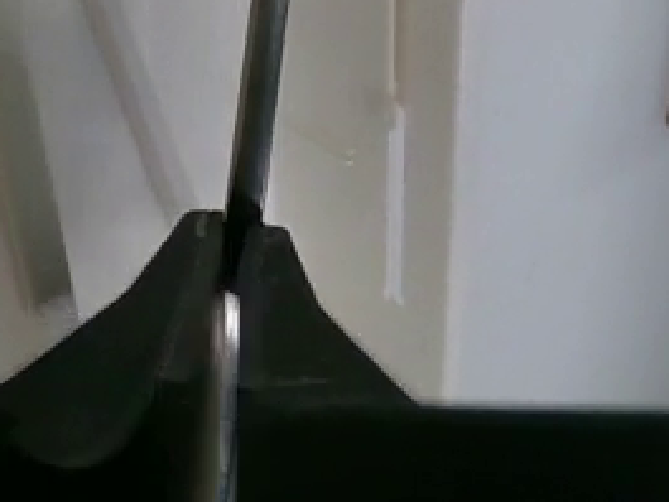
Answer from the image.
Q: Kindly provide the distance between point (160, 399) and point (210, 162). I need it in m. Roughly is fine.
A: 0.16 m
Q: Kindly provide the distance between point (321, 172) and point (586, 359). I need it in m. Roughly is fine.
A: 0.25 m
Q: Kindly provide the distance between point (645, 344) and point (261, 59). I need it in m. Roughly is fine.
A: 0.39 m
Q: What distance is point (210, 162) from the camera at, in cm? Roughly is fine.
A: 23 cm
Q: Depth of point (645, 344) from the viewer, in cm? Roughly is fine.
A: 49 cm
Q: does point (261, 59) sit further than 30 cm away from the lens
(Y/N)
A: N
